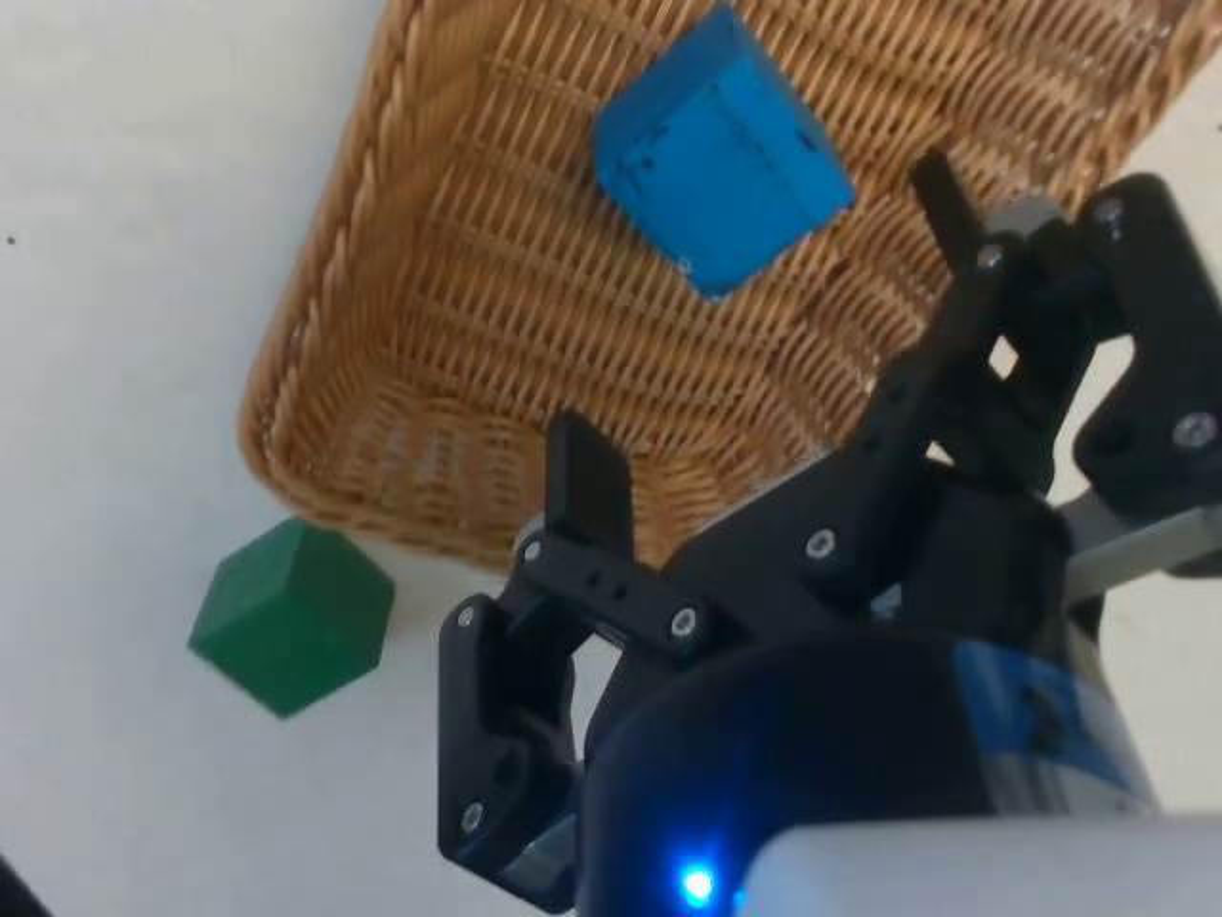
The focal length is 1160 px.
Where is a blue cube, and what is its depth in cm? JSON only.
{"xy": [715, 157], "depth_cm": 29.8}
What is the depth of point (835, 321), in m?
0.375
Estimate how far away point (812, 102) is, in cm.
34.8
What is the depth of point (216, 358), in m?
0.410
